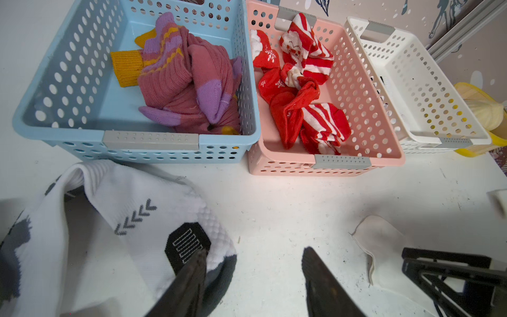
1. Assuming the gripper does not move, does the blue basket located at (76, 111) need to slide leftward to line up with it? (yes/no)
no
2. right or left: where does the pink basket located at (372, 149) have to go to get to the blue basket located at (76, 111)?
left
